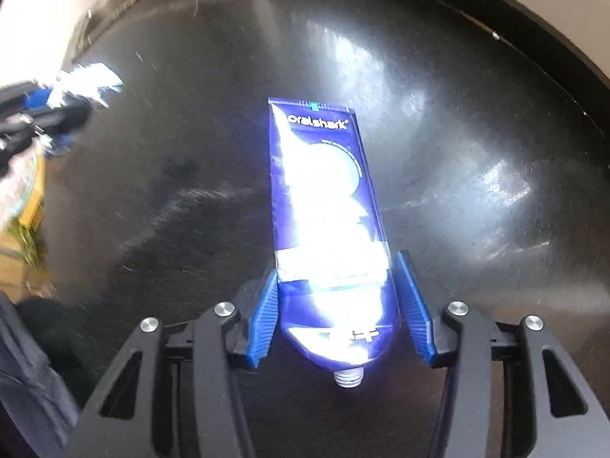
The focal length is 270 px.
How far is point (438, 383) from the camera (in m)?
0.104
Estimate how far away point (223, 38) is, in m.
0.202
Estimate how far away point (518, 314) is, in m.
0.111
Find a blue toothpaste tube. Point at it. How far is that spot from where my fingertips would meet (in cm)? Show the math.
Where the fingertips would meet: pixel (343, 266), depth: about 12.9 cm
Blue toothpaste tube: pixel (336, 297), depth: about 9.5 cm
Forward = object depth - fingertip depth = 9.5 - 12.9 = -3.4 cm
Right of the fingertips: about -0.3 cm
Down from the fingertips: about 0.3 cm
Distance = sqrt(forward^2 + right^2 + down^2) = sqrt((-3.4)^2 + (-0.3)^2 + 0.3^2) = 3.4 cm
